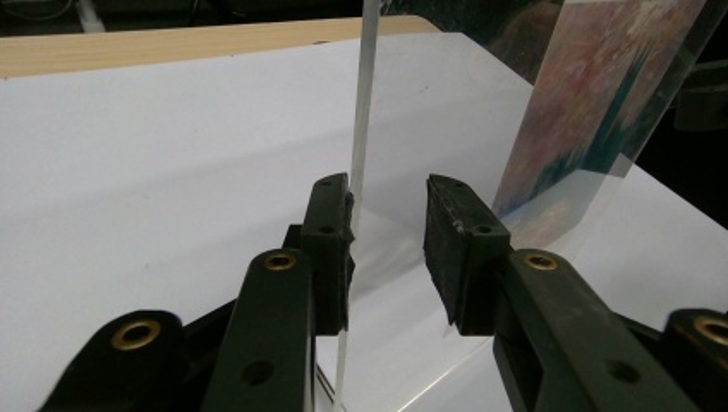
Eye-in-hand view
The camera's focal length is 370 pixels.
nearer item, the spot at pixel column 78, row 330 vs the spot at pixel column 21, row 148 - the spot at pixel column 78, row 330
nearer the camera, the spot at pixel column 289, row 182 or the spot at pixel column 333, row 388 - the spot at pixel column 333, row 388
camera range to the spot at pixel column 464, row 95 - 11.2 cm
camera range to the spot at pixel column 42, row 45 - 38.0 cm
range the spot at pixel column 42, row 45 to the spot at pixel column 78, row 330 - 33.3 cm
